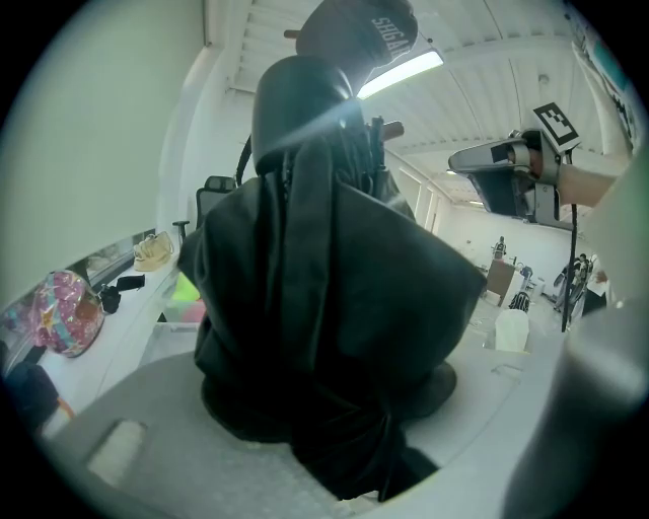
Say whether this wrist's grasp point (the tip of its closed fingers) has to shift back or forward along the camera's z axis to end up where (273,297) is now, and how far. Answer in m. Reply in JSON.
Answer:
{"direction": "back", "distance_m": 0.034}

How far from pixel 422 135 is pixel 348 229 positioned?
12.610ft

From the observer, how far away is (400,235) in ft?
0.231

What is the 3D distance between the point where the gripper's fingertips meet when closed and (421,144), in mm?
4234

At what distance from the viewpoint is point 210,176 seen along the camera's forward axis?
4.263 ft

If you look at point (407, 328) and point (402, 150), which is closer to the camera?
point (407, 328)

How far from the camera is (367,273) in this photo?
7.2cm

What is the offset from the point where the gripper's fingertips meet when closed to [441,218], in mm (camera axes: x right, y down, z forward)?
(4784, -1641, 5224)

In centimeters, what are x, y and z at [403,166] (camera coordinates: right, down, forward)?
(213.8, -248.6, 359.5)

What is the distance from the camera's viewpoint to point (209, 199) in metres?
1.341

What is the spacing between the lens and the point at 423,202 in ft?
14.870

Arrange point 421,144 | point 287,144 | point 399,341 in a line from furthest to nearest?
point 421,144 > point 287,144 > point 399,341

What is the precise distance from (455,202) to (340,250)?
302.15 inches

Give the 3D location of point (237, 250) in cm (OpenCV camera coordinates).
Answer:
(-4.6, -0.3, 7.4)

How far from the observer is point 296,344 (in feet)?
0.235

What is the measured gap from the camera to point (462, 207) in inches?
186.03

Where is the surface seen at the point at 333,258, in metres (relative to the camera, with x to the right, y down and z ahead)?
(0.004, 0.001, 0.076)

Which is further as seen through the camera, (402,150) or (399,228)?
(402,150)

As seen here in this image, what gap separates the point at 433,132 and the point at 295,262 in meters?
3.747

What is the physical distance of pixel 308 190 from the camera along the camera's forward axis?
7.9 cm

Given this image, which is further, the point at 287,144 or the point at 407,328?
the point at 287,144

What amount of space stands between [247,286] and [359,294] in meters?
0.057

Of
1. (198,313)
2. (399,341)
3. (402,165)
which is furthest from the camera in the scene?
(402,165)

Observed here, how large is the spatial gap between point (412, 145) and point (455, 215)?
3.959m

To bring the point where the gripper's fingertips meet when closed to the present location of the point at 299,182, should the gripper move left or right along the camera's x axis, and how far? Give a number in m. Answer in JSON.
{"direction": "left", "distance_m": 0.022}

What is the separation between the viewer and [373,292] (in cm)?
7.2

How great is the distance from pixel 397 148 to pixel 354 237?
4500 mm
